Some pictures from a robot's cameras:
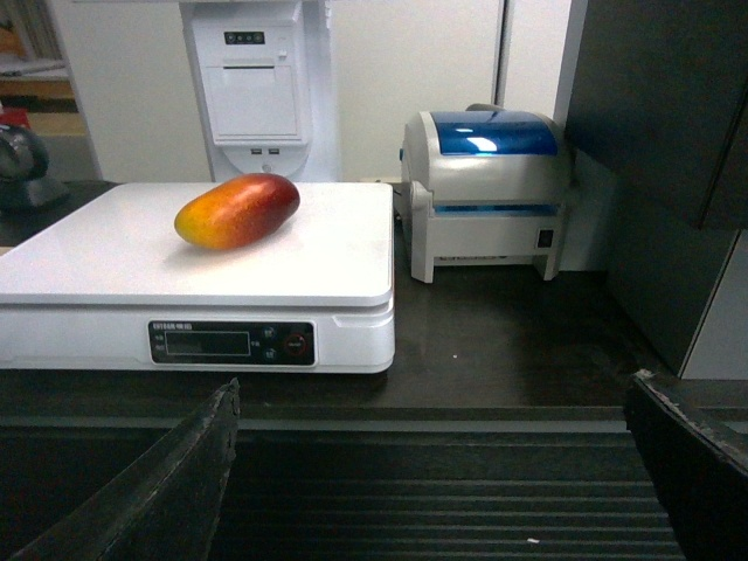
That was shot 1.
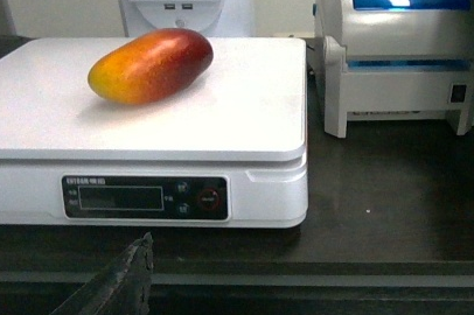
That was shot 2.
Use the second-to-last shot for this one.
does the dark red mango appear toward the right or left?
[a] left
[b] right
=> a
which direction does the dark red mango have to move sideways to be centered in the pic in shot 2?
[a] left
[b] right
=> b
